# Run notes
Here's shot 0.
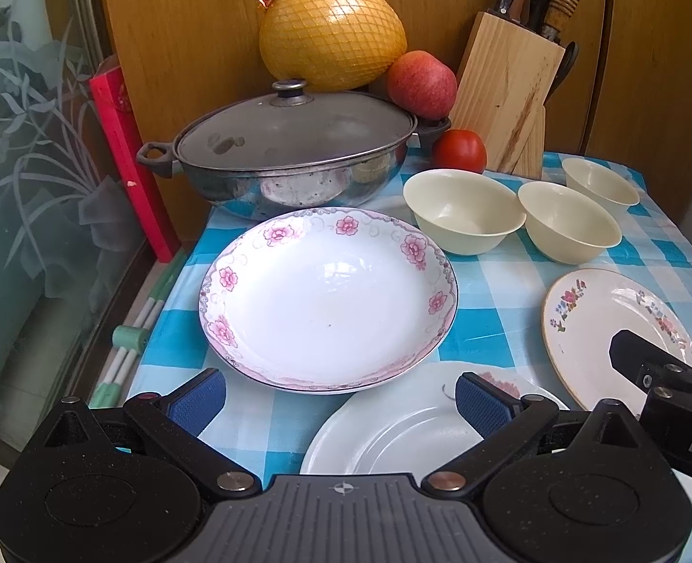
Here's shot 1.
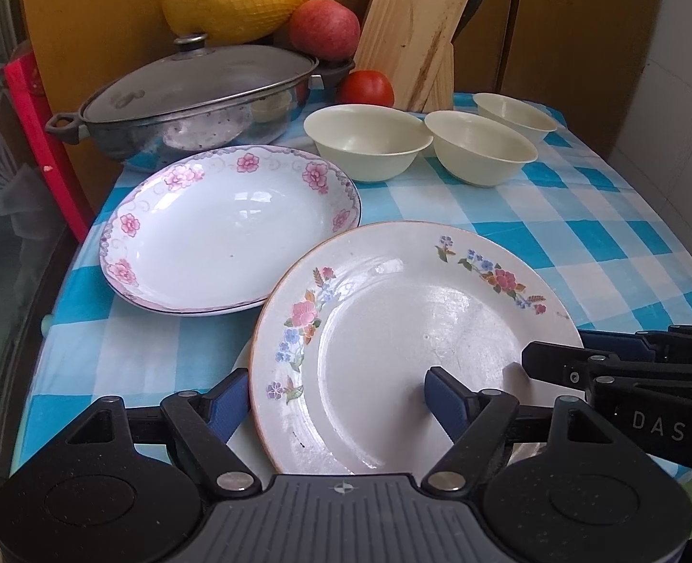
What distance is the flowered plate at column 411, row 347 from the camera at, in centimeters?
17.2
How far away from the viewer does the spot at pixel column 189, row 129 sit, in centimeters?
26.1
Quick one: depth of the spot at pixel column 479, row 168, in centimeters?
29.4
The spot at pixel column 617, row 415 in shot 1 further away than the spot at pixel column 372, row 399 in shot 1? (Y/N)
N
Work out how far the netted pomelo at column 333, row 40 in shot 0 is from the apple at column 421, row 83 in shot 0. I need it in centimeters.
10.4
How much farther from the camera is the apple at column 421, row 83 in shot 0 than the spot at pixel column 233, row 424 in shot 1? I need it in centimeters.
22.1
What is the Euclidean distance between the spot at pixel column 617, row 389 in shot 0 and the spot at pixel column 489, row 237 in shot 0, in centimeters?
16.1
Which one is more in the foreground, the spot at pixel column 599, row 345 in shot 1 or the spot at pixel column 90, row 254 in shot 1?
spot at pixel column 599, row 345 in shot 1
